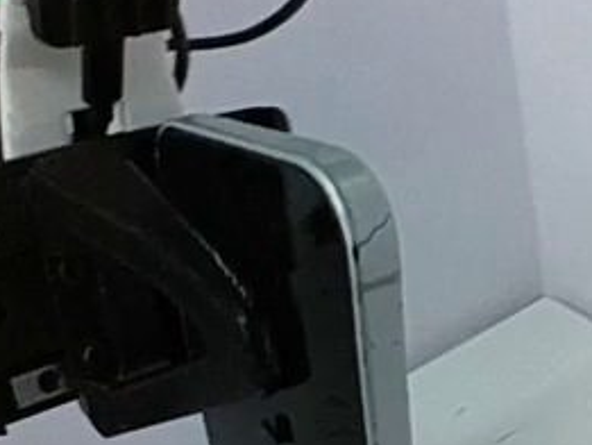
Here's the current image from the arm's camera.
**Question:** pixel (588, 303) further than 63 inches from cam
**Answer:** No

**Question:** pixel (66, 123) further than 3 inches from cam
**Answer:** Yes

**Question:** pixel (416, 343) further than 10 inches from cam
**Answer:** Yes

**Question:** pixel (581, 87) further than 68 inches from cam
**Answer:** No

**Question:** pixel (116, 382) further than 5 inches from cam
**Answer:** Yes

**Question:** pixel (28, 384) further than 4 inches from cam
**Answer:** Yes

